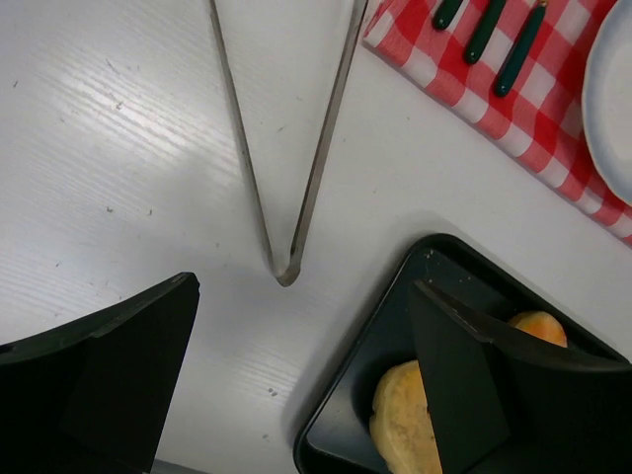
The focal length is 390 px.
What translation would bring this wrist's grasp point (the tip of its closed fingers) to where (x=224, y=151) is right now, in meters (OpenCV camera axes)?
(-0.059, -0.080, 0.126)

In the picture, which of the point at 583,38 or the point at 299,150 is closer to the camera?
the point at 299,150

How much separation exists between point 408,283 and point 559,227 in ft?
0.571

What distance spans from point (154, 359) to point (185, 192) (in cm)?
17.8

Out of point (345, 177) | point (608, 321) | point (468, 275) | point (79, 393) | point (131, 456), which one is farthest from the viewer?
point (608, 321)

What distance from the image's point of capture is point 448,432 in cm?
10.4

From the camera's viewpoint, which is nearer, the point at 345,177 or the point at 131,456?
the point at 131,456

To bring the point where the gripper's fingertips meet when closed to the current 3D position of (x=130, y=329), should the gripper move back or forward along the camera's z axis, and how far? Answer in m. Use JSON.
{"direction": "back", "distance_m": 0.049}

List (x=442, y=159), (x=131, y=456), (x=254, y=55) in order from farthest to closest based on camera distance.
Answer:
(x=442, y=159) → (x=254, y=55) → (x=131, y=456)

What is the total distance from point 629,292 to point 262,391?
0.417 metres

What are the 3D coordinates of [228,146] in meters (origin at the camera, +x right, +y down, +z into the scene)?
(-0.062, -0.067, 0.276)

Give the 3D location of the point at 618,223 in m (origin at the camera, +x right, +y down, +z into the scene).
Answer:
(0.304, -0.017, 0.385)

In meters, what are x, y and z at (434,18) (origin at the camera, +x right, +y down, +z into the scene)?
(0.092, -0.173, 0.298)

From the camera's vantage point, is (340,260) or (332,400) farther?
(332,400)

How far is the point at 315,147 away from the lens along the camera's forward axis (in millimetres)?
295

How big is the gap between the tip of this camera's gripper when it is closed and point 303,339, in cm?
18.3

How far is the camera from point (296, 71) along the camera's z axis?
28.0 centimetres

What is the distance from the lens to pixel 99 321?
97 millimetres

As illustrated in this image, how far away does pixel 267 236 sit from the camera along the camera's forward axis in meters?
0.295

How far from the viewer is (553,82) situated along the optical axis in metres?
0.343

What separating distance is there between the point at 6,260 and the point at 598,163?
45.4 cm

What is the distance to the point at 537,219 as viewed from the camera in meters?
0.372

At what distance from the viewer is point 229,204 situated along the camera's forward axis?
28.3 cm

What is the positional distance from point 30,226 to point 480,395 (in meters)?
0.278

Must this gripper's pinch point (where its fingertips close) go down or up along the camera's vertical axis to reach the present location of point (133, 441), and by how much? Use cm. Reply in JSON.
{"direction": "down", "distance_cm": 3.7}

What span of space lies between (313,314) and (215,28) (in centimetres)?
22.2

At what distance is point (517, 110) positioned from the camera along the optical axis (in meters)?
0.335
